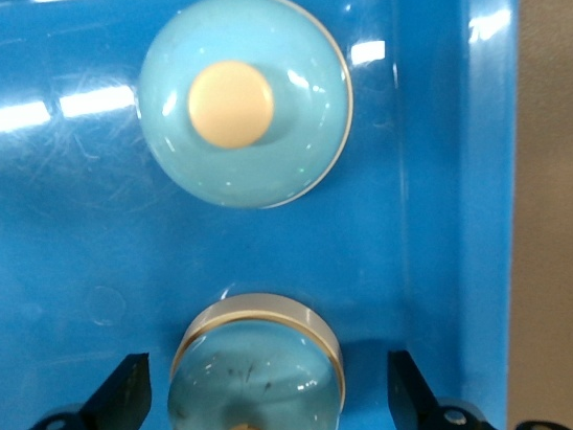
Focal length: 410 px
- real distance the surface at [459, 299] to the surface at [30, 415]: 175 mm
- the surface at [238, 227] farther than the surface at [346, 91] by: 32 mm
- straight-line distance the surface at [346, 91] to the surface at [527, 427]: 97 mm
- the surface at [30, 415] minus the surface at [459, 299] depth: 52 mm
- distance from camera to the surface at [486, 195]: 108 mm
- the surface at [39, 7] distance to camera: 129 mm
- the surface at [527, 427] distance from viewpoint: 97 mm
